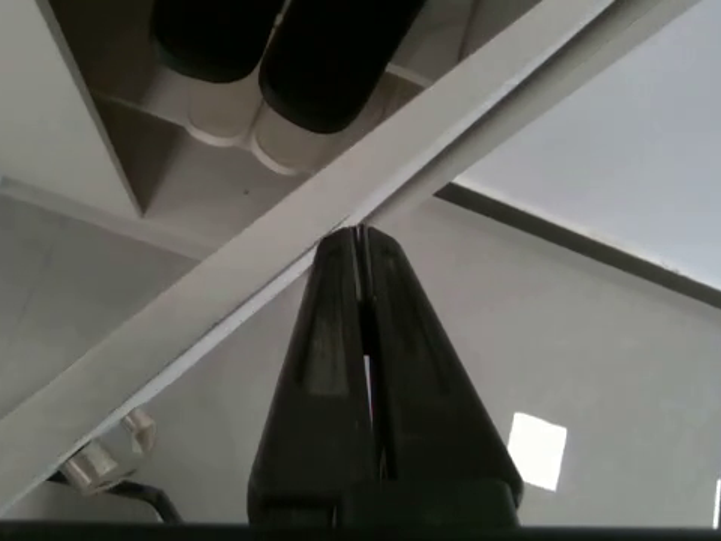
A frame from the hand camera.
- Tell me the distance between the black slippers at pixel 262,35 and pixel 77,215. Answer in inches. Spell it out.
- twenty-six inches
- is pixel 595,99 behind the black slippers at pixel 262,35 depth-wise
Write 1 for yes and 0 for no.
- 1
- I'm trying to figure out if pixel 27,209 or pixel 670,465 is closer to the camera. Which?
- pixel 27,209
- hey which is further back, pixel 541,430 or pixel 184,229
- pixel 541,430
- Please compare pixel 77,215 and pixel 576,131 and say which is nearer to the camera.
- pixel 576,131
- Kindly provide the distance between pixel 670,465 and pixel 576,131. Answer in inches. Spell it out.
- thirty-three inches
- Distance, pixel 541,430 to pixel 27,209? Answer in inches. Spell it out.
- forty-five inches
